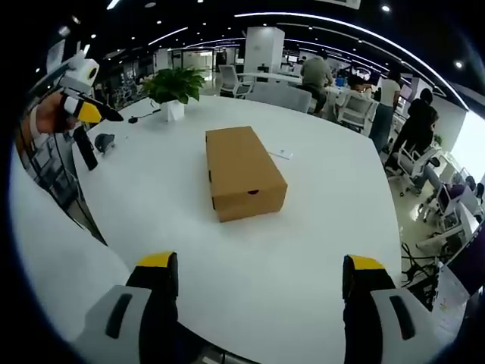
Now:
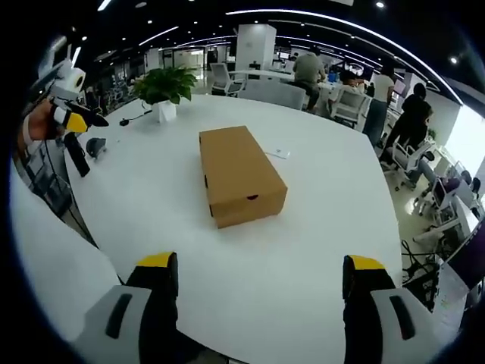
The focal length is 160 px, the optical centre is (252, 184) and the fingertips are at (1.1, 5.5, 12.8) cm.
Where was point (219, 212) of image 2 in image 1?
[221, 205]
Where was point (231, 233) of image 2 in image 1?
[233, 227]
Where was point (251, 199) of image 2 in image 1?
[251, 193]
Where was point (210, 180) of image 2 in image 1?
[214, 175]
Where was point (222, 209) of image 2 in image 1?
[224, 202]
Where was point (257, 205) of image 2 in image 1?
[258, 200]
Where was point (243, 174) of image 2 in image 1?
[245, 171]
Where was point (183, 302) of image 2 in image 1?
[184, 299]
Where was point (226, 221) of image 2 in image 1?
[227, 214]
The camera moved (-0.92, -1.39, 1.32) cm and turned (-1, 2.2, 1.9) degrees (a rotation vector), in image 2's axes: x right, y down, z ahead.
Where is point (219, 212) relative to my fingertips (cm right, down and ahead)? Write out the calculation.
Same point in image 1: (221, 205)
Lens distortion: small
Corrected for the turn = (221, 205) rotated by (1, -2.2, -1.9) degrees = (215, 203)
Disparity in y = 203 - 212 = -9 px, too small to triangulate
Depth by eye ~ 29.8 cm
Right of the camera ~ -6.4 cm
Down from the camera ~ 5.3 cm
Offset = (right, down, depth) - fingertips = (-6.4, 5.3, 29.8) - (1.1, 5.5, 12.8) = (-7.5, -0.2, 17.0) cm
Would closing now pinch that exact spot? no
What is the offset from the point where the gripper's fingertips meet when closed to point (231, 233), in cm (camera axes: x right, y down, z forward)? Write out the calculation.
Same point in image 1: (233, 227)
Lens distortion: small
Corrected for the turn = (233, 227) rotated by (1, -2.2, -1.9) degrees = (228, 225)
Disparity in y = 225 - 233 = -8 px, too small to triangulate
Depth by eye ~ 33.9 cm
Right of the camera ~ -4.7 cm
Down from the camera ~ 10.6 cm
Offset = (right, down, depth) - fingertips = (-4.7, 10.6, 33.9) - (1.1, 5.5, 12.8) = (-5.8, 5.1, 21.1) cm
Would closing now pinch that exact spot? no
